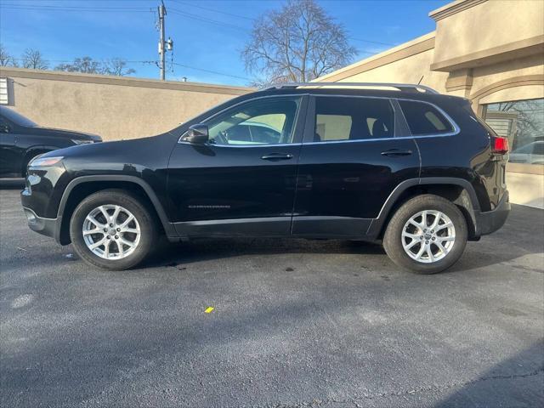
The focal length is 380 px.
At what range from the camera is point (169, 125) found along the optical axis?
18.7m

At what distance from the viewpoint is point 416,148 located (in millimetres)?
3869

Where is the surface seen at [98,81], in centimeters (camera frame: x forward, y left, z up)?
(1720, 795, 562)

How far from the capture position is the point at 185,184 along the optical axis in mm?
3729

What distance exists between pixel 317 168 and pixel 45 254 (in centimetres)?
329

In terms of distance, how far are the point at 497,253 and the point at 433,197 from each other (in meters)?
1.75

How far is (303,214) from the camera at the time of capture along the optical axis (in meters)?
3.87

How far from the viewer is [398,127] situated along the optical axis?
3.95m

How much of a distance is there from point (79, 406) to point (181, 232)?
6.53 ft

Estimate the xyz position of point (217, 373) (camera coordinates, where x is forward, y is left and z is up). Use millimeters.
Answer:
(2342, 342, -1056)

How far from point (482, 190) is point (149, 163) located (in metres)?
3.44

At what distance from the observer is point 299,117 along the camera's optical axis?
3.91m

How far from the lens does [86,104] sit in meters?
17.2

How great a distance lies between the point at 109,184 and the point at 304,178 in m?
2.00

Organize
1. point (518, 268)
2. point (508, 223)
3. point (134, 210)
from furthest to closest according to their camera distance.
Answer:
point (508, 223)
point (518, 268)
point (134, 210)

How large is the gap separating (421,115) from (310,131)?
1217 millimetres

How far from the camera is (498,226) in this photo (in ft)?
13.5

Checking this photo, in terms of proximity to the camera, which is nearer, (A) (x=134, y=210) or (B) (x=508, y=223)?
(A) (x=134, y=210)

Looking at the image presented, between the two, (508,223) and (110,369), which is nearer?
(110,369)

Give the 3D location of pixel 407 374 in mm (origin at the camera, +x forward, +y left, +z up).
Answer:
(2381, -859, -1079)

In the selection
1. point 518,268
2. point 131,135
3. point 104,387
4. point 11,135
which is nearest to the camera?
point 104,387

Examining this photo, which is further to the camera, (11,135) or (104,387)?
(11,135)

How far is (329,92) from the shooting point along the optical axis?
3998 mm
